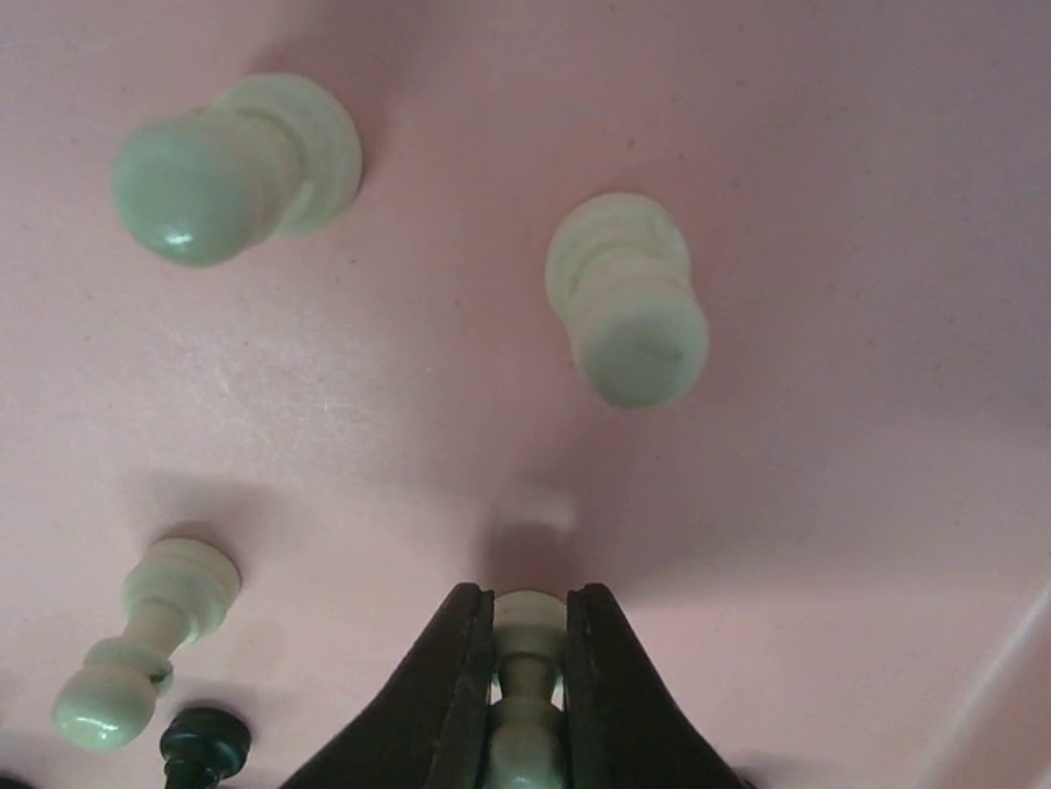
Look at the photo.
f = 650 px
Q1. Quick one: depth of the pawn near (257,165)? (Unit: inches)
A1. 2.1 inches

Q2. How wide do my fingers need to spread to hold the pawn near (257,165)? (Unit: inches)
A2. 0.4 inches

